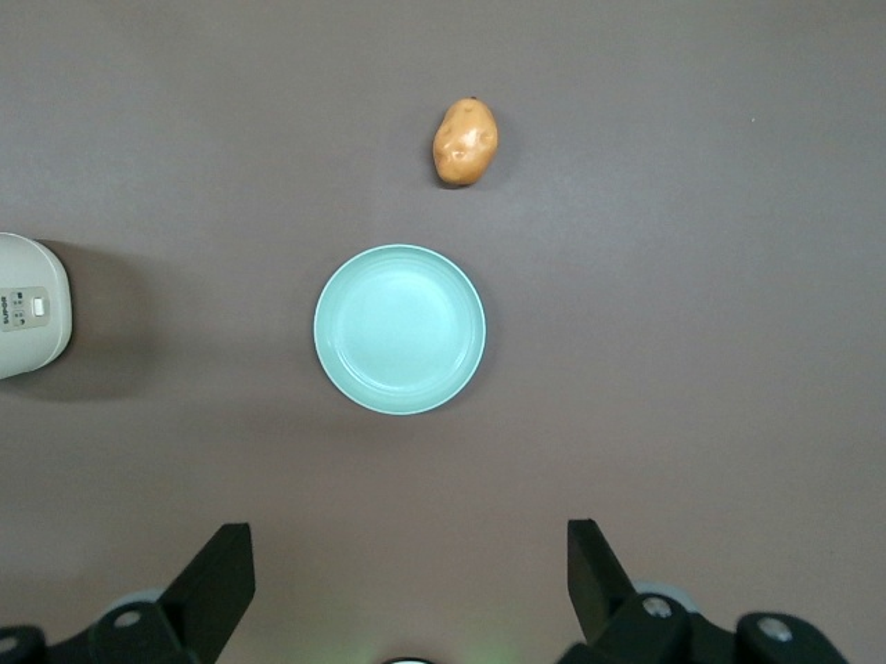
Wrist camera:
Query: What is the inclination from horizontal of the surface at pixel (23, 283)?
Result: 86 deg
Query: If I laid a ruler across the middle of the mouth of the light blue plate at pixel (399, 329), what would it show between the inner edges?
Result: 18 centimeters
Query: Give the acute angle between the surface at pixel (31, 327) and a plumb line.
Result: 2 deg
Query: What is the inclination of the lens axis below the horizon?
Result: 83 deg
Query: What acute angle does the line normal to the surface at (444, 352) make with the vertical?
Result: 4 deg
